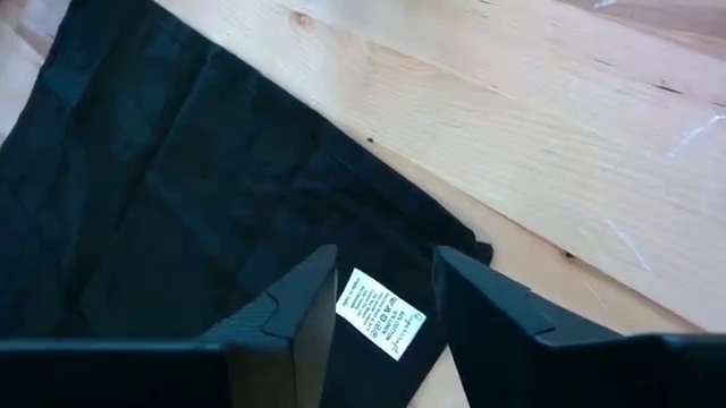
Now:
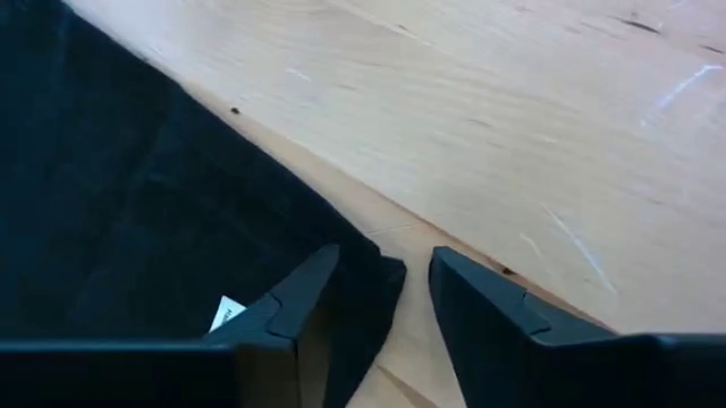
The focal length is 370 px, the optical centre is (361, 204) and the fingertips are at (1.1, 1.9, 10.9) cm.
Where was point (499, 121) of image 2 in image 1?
[568, 152]
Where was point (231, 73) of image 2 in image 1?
[369, 115]
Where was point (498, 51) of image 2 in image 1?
[565, 104]
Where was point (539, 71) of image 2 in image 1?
[595, 118]
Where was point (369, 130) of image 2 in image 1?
[471, 156]
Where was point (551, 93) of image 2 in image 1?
[605, 133]
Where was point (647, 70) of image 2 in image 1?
[673, 118]
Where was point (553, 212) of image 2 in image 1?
[604, 215]
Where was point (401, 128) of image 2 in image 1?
[494, 155]
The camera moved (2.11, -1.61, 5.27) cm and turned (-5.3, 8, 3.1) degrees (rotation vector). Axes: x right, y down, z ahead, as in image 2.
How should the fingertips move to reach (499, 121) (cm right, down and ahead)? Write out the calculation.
Same point in image 1: (568, 152)
Lens distortion: small
Corrected for the turn = (568, 152) rotated by (5.3, -8, -3.1) degrees = (504, 112)
Shift in y = 112 − 121 = -9 px, too small to triangulate
Estimated depth ≈ 10.1 cm
Right of the camera = (x − centre x) × depth ÷ focal length = (499 − 361) × 10.1 ÷ 370 = 3.8 cm
Down from the camera = (y − centre y) × depth ÷ focal length = (121 − 204) × 10.1 ÷ 370 = -2.3 cm
From the fingertips = (right, down, depth) − fingertips = (3.8, -2.3, 10.1) − (1.1, 1.9, 10.9) = (2.7, -4.2, -0.8) cm
Between the fingers? no
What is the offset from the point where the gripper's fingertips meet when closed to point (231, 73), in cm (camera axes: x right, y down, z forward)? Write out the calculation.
Same point in image 1: (369, 115)
Lens distortion: small
Corrected for the turn = (369, 115) rotated by (5.3, -8, -3.1) degrees = (311, 78)
Shift in x = 311 − 231 = 80 px
Pixels from centre = 311 − 361 = -50 px
Depth = (focal length × move right − pixels from centre × move ahead) ÷ shift = (370 × 2.11 − (-50) × 5.27) ÷ 80 = (780.7 − (-263.5)) ÷ 80 = 1044.2 ÷ 80 = 13.1 cm
Right of the camera = (x − centre x) × depth ÷ focal length = (231 − 361) × 13.1 ÷ 370 = -4.6 cm
Down from the camera = (y − centre y) × depth ÷ focal length = (73 − 204) × 13.1 ÷ 370 = -4.6 cm
From the fingertips = (right, down, depth) − fingertips = (-4.6, -4.6, 13.1) − (1.1, 1.9, 10.9) = (-5.7, -6.5, 2.2) cm
Between the fingers? no
